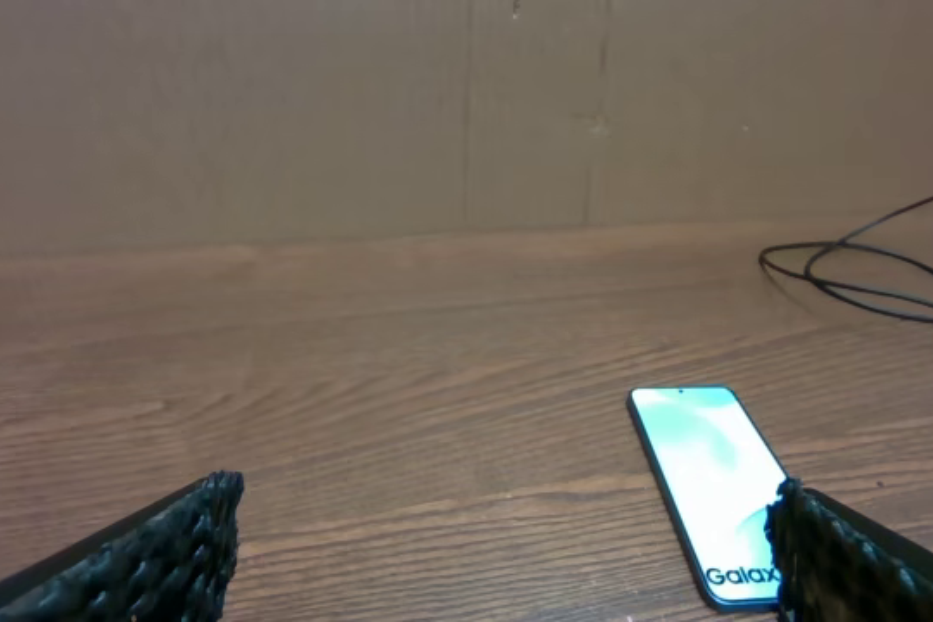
> Report the distance the phone near (717, 469) lies ahead of the fingertips along the gripper's heading. Answer in cm. Round it.
~18 cm
> lateral delta fingertips to the phone near (717, 469)
Answer in cm. Round it.
right by 12 cm
